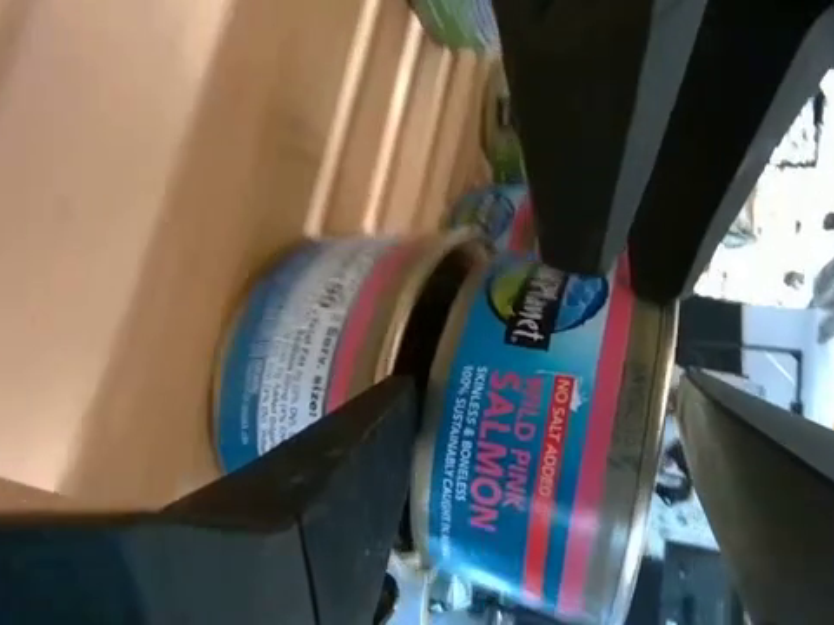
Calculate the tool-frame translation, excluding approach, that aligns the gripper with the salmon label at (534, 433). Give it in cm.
Left: 0.2 cm, then down: 0.7 cm.
